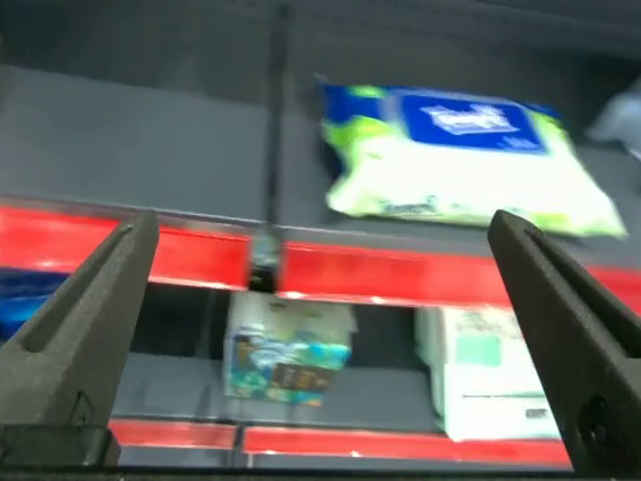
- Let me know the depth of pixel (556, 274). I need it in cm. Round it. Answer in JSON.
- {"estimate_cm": 10}
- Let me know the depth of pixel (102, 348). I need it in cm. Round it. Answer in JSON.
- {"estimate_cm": 9}
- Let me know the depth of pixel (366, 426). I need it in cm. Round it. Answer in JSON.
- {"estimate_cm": 62}
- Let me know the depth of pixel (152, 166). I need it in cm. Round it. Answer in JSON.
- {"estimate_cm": 29}
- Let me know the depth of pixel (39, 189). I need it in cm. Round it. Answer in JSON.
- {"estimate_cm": 26}
